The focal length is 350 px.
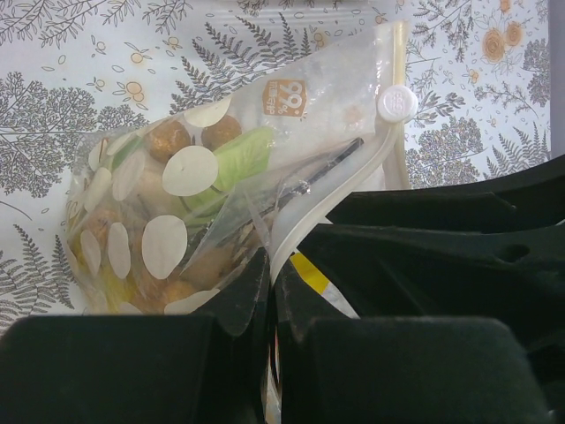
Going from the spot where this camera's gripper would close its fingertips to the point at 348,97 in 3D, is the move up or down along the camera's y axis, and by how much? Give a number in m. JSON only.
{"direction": "up", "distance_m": 0.072}

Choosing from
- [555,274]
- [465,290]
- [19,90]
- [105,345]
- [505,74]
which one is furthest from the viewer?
[505,74]

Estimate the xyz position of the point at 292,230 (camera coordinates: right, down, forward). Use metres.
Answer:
(0.006, 0.006, 0.130)

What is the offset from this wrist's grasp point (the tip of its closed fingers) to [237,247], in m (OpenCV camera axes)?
(-0.015, -0.004, 0.002)

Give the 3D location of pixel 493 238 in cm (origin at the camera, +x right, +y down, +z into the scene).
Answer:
(7.3, 0.8, 11.4)

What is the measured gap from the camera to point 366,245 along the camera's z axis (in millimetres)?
134

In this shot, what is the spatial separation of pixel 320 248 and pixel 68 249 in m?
0.216

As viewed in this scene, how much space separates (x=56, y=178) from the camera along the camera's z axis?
10.44 inches

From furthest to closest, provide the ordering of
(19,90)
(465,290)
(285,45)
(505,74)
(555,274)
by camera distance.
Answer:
(505,74) → (285,45) → (19,90) → (465,290) → (555,274)

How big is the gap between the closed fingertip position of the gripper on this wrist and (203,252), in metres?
0.033

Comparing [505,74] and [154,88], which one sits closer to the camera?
[154,88]

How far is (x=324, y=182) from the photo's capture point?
0.143 meters

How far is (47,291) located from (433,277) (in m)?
0.281

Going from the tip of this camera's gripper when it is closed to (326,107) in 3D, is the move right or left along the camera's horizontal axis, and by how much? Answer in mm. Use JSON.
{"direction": "right", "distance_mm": 25}

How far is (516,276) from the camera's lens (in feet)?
0.353

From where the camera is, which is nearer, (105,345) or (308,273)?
(105,345)

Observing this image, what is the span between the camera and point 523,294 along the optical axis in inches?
4.31

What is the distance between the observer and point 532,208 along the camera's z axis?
0.453 feet

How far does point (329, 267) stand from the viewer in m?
0.147

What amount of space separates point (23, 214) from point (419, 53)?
1.375 feet

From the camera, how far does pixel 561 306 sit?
10.2cm

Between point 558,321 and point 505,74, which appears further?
point 505,74

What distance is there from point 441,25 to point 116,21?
0.349 metres

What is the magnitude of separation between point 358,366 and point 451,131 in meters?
0.455

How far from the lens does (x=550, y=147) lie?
19.63 inches

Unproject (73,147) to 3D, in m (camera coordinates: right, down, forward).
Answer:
(-0.158, -0.052, 0.268)
